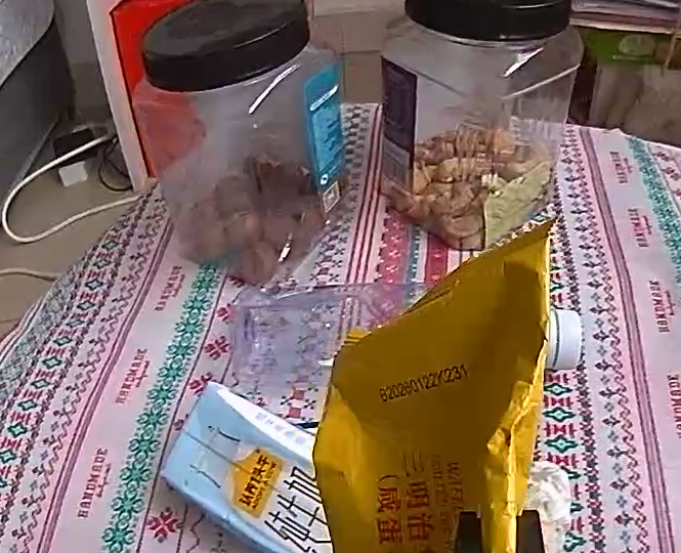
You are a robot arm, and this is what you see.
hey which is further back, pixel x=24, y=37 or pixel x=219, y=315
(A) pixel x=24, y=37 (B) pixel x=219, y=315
(A) pixel x=24, y=37
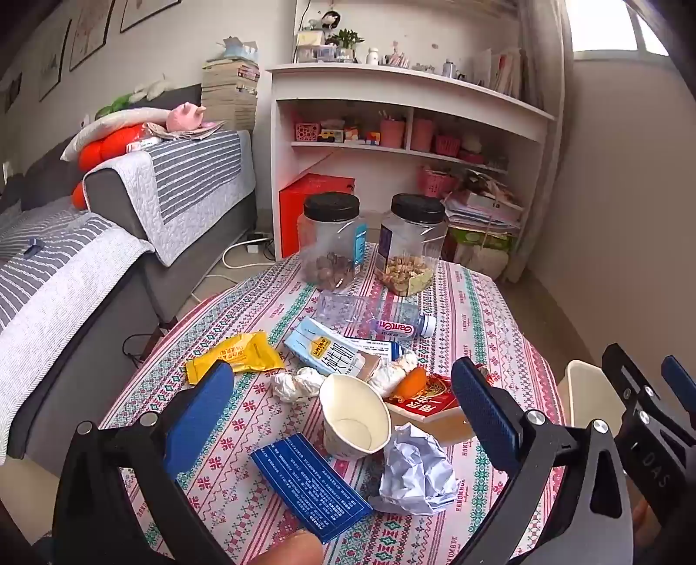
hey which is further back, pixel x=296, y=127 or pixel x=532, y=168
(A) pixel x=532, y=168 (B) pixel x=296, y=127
(B) pixel x=296, y=127
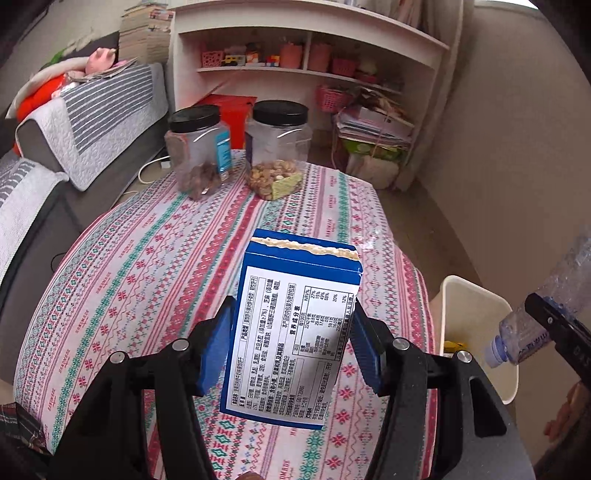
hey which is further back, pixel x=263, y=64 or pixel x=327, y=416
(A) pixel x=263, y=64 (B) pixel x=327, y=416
(A) pixel x=263, y=64
